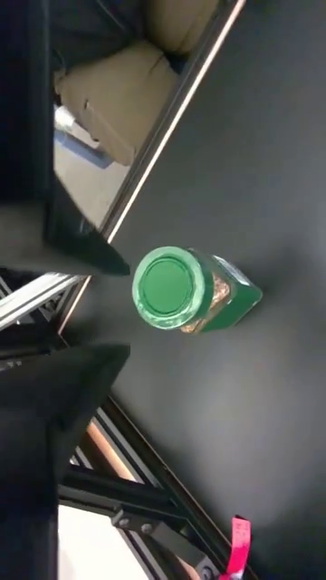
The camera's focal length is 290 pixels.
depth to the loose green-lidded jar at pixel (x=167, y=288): 6.1 inches
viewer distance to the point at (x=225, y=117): 10.3 inches
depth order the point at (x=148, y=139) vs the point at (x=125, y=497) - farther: the point at (x=148, y=139)
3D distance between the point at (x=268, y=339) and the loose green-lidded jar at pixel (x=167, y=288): 4.6 inches
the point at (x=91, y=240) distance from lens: 2.9 inches
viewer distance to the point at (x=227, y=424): 9.5 inches
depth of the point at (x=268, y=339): 9.0 inches
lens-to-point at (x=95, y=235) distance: 3.0 inches
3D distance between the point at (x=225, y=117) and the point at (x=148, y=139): 3.2 inches
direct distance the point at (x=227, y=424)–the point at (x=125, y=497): 3.8 inches
